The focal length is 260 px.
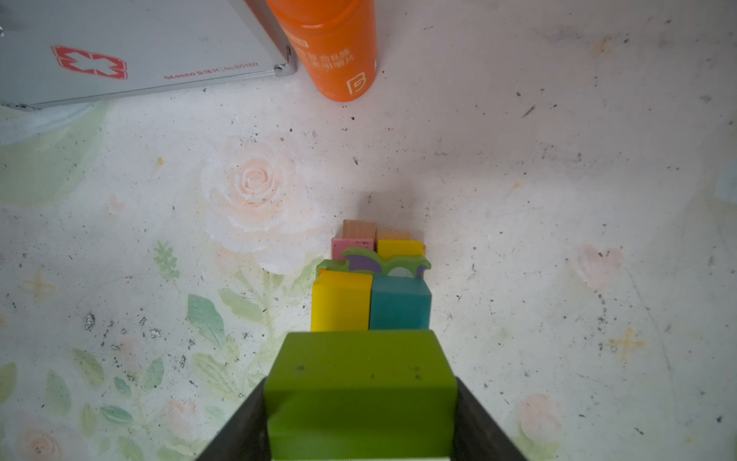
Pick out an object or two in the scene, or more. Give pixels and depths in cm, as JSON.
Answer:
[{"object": "tower", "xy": [370, 279], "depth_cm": 14.2}, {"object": "yellow cube", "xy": [341, 304], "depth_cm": 12.9}, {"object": "lime-green bar", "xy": [361, 383], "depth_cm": 8.0}, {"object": "pink plank", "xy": [353, 247], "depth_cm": 16.7}, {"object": "yellow bar", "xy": [400, 247], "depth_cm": 17.2}, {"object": "teal cube", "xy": [400, 304], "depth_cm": 12.6}]

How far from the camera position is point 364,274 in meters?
0.150

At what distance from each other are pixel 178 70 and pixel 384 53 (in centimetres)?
15.0

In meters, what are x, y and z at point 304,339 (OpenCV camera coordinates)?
(-0.021, 0.034, 0.098)

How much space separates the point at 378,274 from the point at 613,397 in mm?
232

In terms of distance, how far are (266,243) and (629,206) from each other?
28.8 cm

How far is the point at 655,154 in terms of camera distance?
7.40 inches

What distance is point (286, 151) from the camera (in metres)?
0.213

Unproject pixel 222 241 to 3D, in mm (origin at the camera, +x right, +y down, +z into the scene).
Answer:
(-123, -2, 229)

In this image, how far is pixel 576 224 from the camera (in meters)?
0.199

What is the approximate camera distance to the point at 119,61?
17.1 cm

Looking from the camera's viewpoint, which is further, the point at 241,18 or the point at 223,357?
the point at 223,357

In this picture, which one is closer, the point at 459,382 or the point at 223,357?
the point at 459,382

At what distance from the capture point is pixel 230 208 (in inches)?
8.83

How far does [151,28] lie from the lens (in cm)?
14.4

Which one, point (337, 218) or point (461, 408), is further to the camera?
point (337, 218)

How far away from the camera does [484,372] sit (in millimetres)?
221

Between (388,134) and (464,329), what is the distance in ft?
0.534
